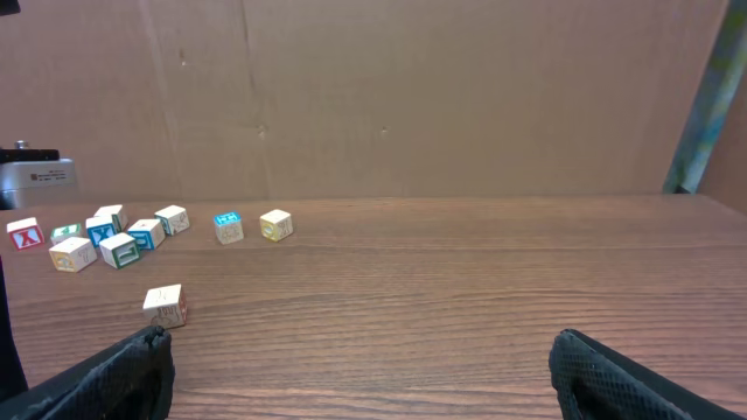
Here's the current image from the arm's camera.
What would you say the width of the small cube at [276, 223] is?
~1.6 inches.
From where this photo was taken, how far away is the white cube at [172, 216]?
~20.6 inches.
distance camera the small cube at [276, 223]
~19.7 inches.
